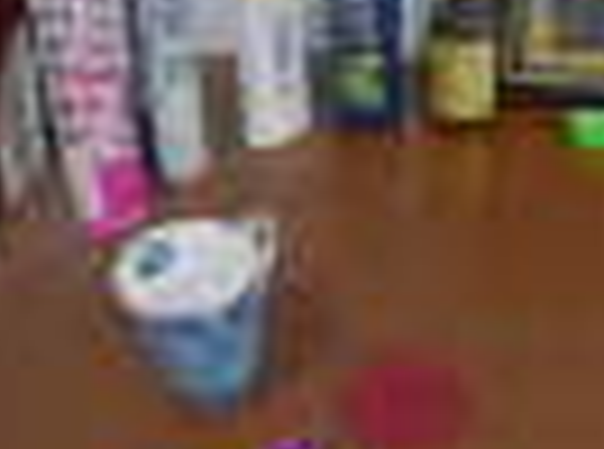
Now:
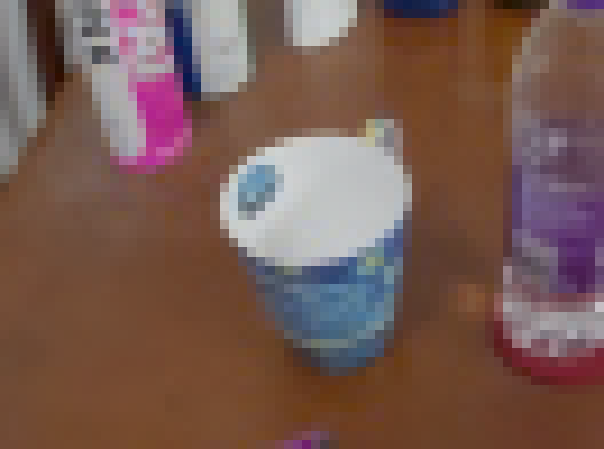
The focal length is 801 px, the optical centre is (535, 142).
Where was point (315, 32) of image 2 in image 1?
[268, 134]
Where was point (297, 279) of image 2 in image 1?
[165, 331]
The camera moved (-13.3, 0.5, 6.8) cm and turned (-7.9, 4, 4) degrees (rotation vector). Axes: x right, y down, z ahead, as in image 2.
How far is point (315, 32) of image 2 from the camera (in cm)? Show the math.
In image 1: (268, 134)
Lens distortion: too large to triangulate
Depth by eye ≈ 67.5 cm
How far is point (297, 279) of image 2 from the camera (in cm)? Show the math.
In image 1: (165, 331)
Lens distortion: too large to triangulate
Depth by eye ≈ 34.5 cm
